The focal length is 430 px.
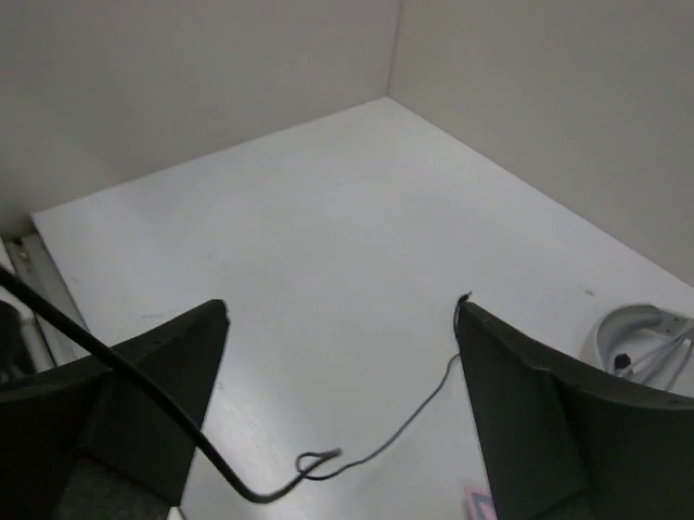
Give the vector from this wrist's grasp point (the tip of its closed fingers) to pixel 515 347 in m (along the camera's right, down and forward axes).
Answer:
(0.043, 0.002, -0.050)

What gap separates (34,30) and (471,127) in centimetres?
65.5

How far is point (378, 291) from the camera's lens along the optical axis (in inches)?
21.83

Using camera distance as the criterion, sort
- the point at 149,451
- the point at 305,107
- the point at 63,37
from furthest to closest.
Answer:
the point at 305,107 > the point at 63,37 > the point at 149,451

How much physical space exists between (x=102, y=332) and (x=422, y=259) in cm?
40.8

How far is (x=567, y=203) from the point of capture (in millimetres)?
711

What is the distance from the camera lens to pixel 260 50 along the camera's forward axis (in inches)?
25.91

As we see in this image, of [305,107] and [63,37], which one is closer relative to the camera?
[63,37]

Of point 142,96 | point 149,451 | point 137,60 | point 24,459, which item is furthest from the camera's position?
point 142,96

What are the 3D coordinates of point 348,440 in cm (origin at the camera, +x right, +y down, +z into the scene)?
(-0.8, 18.3, 42.2)

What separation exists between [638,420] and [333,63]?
2.658ft

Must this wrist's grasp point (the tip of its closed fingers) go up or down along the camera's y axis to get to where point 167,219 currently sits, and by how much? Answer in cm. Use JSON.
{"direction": "up", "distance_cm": 7.3}

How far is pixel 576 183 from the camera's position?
0.684 m

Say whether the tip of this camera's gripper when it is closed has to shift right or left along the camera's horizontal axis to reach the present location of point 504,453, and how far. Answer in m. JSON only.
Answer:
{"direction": "right", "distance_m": 0.041}

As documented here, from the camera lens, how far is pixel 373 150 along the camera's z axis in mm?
776

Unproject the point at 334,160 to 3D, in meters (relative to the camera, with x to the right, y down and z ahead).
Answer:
(-0.038, -0.167, 0.742)

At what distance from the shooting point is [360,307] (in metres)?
0.536

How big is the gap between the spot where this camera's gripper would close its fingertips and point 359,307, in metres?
0.390

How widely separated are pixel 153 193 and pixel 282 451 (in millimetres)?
435

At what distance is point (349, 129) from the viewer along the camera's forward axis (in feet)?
2.685

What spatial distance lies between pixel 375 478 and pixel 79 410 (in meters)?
0.382

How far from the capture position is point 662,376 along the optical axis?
1.638 feet

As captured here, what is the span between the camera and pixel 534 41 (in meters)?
0.636

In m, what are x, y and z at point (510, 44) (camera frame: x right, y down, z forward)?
(0.242, -0.335, 0.665)

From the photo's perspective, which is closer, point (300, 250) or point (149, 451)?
point (149, 451)

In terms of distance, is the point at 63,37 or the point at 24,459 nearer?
the point at 24,459

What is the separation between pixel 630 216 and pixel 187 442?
2.328 feet
